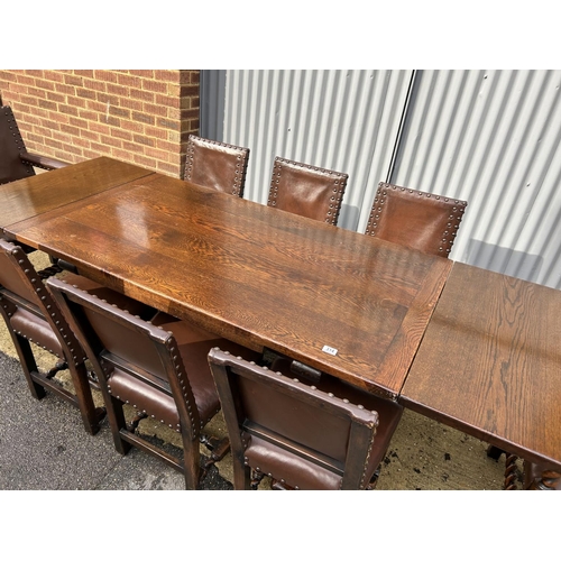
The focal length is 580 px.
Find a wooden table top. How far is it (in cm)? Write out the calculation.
Pixel: (253, 273)
Edge pixels: (7, 229), (424, 327)
Apparent size = √((424 − 7)² + (327 − 229)²) = 428 px
Actual size ≈ 157.8 cm
Distance = focal length × actual size / apparent size = 580 × 157.8 / 428 = 213.8 cm
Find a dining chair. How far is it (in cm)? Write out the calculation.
Pixel: (150, 376)
Edge pixels: (54, 277), (218, 459)
Apparent size = √((218 − 54)² + (459 − 277)²) = 245 px
Actual size ≈ 80.0 cm
Distance = focal length × actual size / apparent size = 580 × 80.0 / 245 = 189.4 cm
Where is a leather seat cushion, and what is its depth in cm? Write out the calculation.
Pixel: (193, 368)
Edge pixels: (131, 404), (230, 341)
Apparent size = √((230 − 131)² + (404 − 341)²) = 117 px
Actual size ≈ 39.9 cm
Distance = focal length × actual size / apparent size = 580 × 39.9 / 117 = 197.8 cm
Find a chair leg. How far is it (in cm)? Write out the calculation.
Pixel: (85, 398)
Edge pixels: (75, 365), (95, 433)
Apparent size = √((95 − 75)² + (433 − 365)²) = 71 px
Actual size ≈ 27.5 cm
Distance = focal length × actual size / apparent size = 580 × 27.5 / 71 = 224.6 cm
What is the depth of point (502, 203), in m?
3.055
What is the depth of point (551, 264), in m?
3.057
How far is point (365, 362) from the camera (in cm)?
176.1
